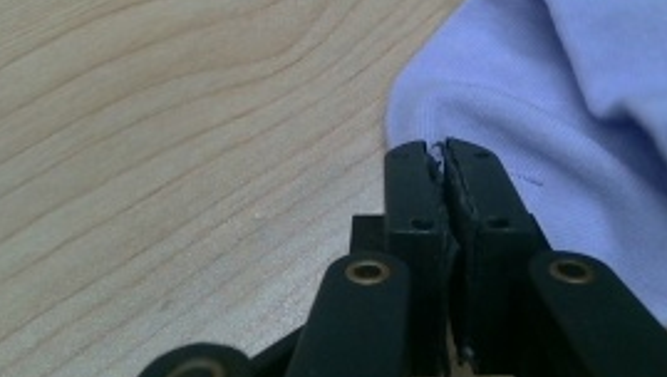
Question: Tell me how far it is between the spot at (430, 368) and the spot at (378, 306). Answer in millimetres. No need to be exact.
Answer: Roughly 19 millimetres.

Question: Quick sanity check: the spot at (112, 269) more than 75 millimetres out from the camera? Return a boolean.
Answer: True

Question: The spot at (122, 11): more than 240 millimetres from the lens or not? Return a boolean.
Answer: False

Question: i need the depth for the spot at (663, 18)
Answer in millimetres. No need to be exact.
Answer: Roughly 97 millimetres.

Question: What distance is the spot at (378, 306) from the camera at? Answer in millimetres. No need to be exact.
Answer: Roughly 64 millimetres.

